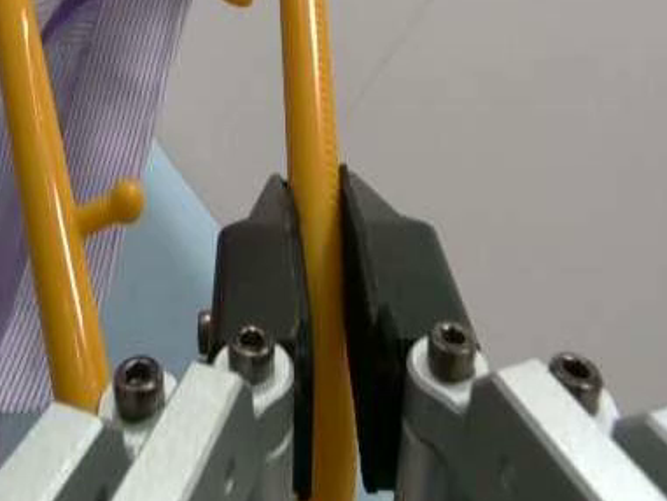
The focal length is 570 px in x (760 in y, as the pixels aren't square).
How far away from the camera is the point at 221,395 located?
0.074 meters

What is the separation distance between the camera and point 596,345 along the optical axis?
2.093 ft

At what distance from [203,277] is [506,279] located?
33.8cm

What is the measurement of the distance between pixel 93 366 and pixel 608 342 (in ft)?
2.030

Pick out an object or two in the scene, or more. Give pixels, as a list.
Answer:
- hanger [301, 9]

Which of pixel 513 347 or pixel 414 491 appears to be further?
pixel 513 347

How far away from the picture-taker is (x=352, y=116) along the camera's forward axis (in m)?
0.716

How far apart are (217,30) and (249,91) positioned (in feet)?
0.262

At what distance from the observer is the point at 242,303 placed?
9.6cm

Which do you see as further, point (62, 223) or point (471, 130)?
point (471, 130)

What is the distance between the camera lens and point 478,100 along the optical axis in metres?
0.690

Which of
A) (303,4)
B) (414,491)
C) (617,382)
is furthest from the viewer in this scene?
(617,382)

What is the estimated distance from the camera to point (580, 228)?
653 millimetres

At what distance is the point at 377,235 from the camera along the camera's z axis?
0.112 m

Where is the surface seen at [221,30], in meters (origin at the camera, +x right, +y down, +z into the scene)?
(-0.150, -0.220, 0.747)

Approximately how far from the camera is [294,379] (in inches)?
3.53

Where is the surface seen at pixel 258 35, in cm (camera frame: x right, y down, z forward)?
(-9.9, -21.2, 74.2)

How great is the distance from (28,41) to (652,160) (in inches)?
26.07
